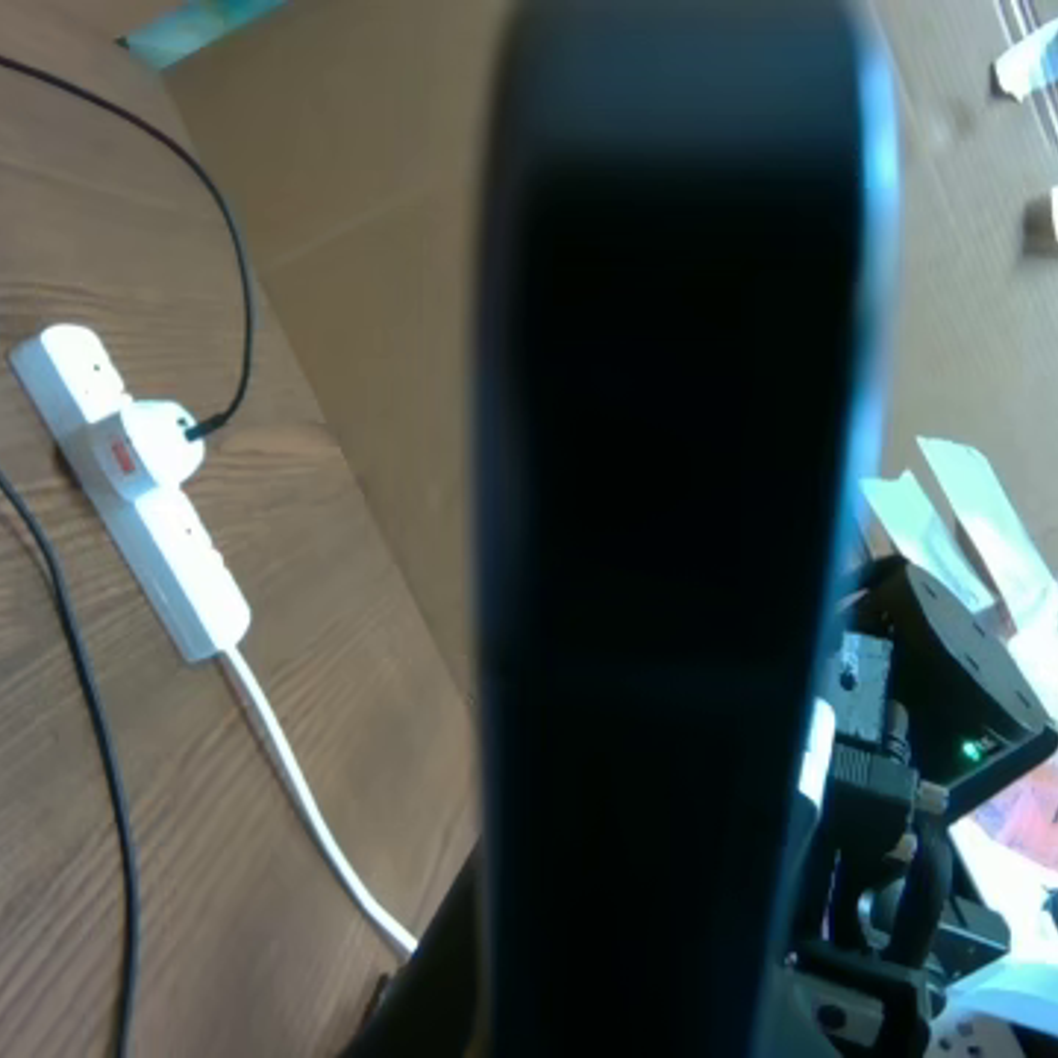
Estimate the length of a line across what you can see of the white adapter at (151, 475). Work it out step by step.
True size ≈ 20.5 cm
Edges: (61, 323), (243, 632)
Apparent size = sqrt((243 - 61)^2 + (632 - 323)^2) = 359 px
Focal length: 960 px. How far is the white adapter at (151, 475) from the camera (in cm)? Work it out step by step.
Depth = focal length * true size / apparent size = 960 * 20.5 / 359 = 54.8 cm
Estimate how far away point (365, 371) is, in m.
0.96
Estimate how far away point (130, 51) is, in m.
0.87
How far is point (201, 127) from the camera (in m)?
0.93
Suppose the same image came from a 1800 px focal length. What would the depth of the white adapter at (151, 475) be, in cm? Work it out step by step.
Depth = focal length * true size / apparent size = 1800 * 20.5 / 359 = 102.8 cm
